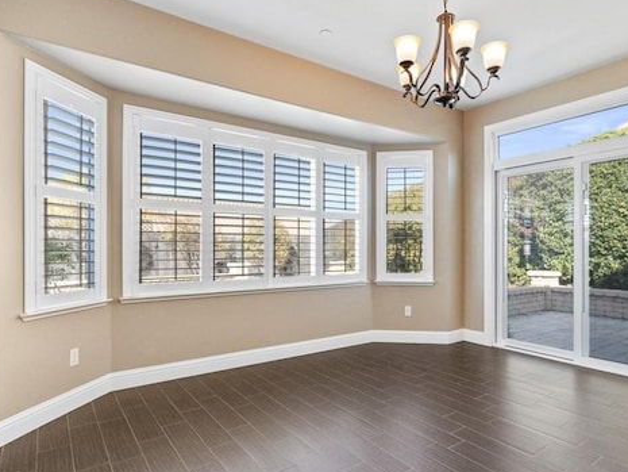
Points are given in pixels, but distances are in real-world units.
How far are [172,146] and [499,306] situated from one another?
3990 mm

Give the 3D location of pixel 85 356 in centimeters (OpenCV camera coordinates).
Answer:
(-178, 95, 321)

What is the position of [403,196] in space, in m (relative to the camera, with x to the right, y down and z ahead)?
(1.15, -0.49, 4.85)

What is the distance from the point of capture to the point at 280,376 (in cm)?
363

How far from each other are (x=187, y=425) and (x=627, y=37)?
458 cm

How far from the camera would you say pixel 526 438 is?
2.30 m

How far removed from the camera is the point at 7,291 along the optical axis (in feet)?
8.63

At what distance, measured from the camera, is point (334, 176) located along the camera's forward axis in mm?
4658

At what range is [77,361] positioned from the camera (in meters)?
3.14

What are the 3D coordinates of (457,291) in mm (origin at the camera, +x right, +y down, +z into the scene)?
(1841, 712, 4775)

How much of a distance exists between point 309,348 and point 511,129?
137 inches

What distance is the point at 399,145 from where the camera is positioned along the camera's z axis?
4862 mm

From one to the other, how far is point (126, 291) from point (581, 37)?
14.5 ft

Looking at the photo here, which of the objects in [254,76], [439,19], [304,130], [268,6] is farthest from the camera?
[304,130]

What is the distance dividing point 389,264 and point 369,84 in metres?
2.13

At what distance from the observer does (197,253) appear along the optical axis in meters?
3.85

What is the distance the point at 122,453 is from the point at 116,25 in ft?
9.42

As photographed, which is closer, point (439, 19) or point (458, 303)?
point (439, 19)

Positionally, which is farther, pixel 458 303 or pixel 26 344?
pixel 458 303

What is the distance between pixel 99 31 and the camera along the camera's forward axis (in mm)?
2917

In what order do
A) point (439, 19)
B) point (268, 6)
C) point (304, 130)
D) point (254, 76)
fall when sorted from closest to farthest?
point (439, 19), point (268, 6), point (254, 76), point (304, 130)

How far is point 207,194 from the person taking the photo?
388 cm

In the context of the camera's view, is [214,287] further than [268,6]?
Yes
